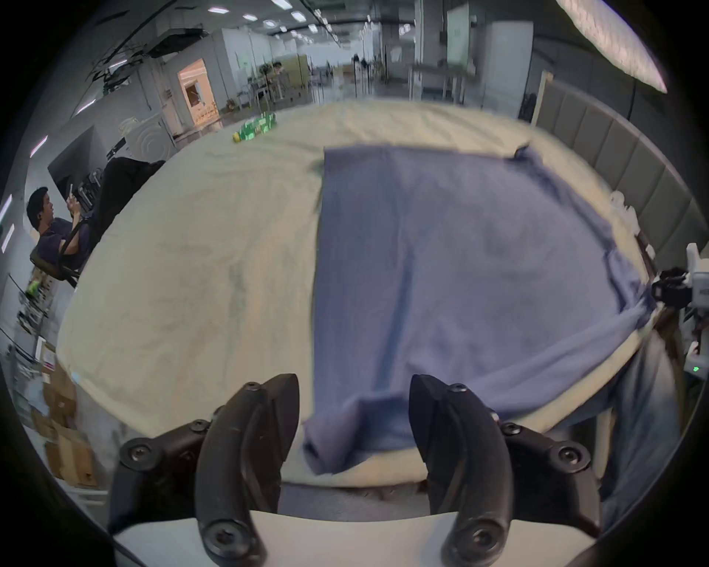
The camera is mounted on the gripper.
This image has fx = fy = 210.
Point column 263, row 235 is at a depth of 24.1cm.
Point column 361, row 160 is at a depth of 31.3cm.
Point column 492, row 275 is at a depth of 19.7cm.
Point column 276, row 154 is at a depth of 37.9cm.
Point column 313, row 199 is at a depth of 27.0cm.
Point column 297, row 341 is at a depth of 17.3cm.
